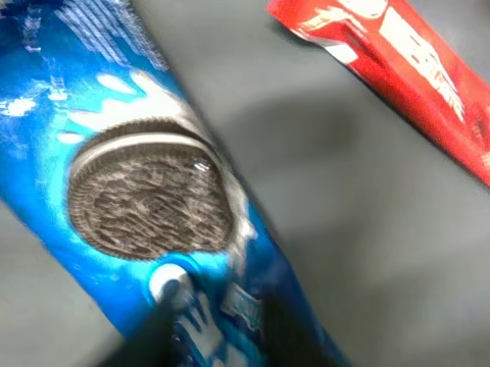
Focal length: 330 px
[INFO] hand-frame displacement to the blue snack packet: Left by 0.05 meters; up by 0.06 meters; forward by 0.02 meters
